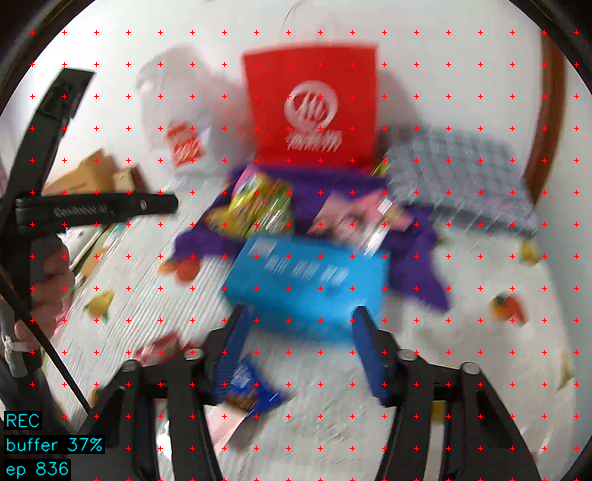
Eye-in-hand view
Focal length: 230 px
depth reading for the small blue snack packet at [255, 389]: 7.2in
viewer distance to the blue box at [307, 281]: 8.2in
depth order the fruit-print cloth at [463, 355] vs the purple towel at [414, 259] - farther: The purple towel
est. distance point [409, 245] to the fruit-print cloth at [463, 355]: 6.5in
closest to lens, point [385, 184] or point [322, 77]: Point [322, 77]
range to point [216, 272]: 11.9in
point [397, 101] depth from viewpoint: 15.0in
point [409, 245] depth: 11.4in
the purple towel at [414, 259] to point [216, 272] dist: 10.3in
